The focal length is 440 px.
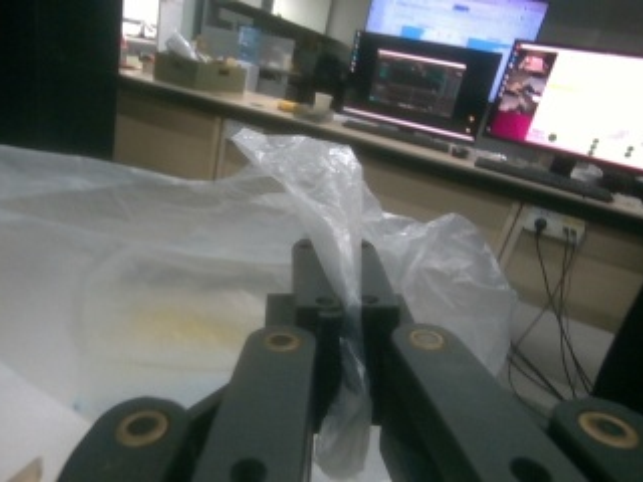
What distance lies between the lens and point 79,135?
1385 mm

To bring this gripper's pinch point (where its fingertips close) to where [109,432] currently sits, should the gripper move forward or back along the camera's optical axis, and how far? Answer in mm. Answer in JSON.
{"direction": "back", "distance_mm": 60}

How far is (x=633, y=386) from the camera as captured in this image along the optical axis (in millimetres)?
1216

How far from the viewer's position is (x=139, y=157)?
2.008m

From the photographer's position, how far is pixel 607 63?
1.540 m

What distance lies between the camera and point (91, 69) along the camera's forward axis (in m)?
1.341

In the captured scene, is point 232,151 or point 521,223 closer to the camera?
point 521,223

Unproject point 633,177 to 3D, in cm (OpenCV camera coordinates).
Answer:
(112.4, -22.9, 164.9)

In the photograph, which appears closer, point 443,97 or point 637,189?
point 637,189

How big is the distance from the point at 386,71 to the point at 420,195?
0.649 metres

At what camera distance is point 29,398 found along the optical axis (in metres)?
0.354

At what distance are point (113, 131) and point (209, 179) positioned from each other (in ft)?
1.639

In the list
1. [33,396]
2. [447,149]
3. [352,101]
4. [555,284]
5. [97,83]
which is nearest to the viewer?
[33,396]

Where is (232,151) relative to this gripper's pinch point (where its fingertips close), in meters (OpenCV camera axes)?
(-0.381, -0.386, 1.720)

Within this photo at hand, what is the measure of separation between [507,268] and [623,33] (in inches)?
105.58

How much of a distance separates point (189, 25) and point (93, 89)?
2.855 meters

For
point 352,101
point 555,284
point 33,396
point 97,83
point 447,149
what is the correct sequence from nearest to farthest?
point 33,396 → point 97,83 → point 555,284 → point 447,149 → point 352,101

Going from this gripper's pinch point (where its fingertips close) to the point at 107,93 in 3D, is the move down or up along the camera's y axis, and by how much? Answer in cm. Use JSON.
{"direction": "up", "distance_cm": 50.4}

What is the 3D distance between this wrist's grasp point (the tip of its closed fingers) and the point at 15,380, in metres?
0.392

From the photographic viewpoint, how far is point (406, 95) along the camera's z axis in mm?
1935

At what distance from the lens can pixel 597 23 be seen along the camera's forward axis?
325.3 centimetres

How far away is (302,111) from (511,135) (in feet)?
2.729

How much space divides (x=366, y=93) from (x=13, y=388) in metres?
1.878

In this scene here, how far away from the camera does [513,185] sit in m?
1.481

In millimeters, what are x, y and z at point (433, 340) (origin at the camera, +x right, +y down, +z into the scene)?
(18, 16, 73)

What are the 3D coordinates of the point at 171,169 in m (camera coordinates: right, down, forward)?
(-0.690, -0.329, 1.971)
